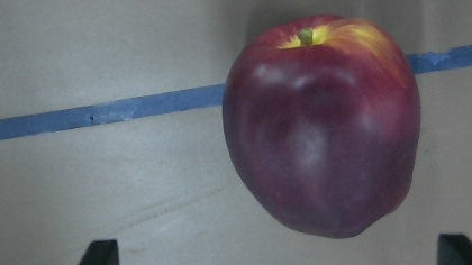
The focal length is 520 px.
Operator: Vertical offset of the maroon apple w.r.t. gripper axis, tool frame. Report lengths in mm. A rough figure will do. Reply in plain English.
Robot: 38mm up.
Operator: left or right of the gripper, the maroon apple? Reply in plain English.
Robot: Right, as far as I can tell.
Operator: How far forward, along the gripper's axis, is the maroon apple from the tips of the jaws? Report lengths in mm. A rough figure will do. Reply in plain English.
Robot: 23mm ahead.
